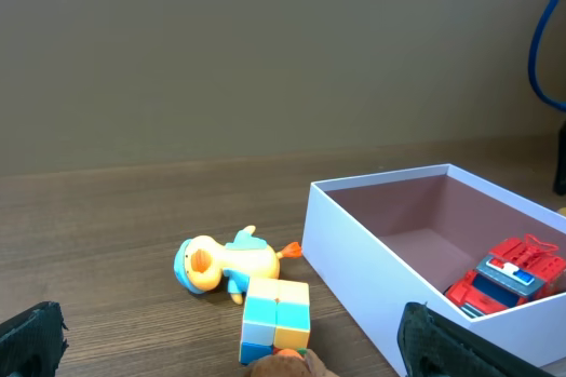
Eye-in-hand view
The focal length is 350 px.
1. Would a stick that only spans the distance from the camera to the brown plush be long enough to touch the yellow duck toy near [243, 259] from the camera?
No.
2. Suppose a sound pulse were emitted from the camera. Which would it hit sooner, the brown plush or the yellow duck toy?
The brown plush.
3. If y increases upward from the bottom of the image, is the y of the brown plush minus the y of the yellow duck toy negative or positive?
Negative.
